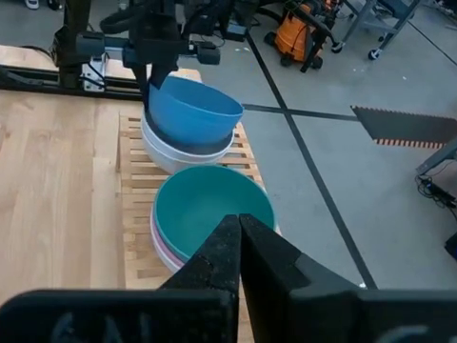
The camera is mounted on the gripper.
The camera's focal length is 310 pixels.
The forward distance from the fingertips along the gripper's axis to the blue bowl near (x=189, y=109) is 32.6 centimeters.
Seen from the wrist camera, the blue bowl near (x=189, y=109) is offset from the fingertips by 3.2 centimeters to the left.
